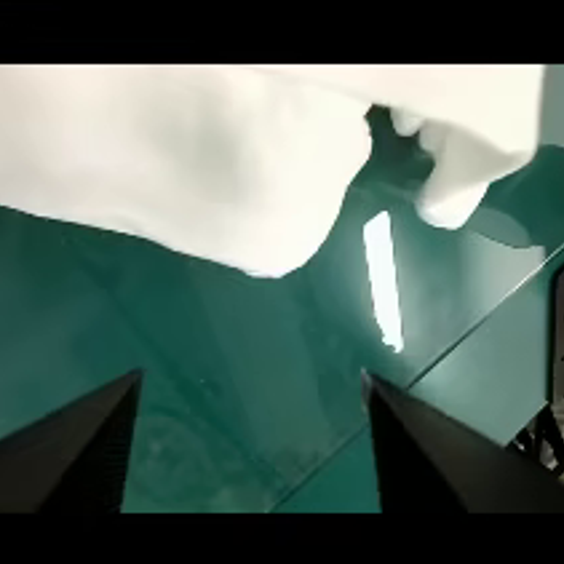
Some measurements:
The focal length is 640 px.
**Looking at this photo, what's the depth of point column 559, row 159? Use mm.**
444 millimeters.

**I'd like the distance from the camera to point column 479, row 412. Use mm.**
503 millimeters.

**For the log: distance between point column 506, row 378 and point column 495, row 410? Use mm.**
29 millimeters.

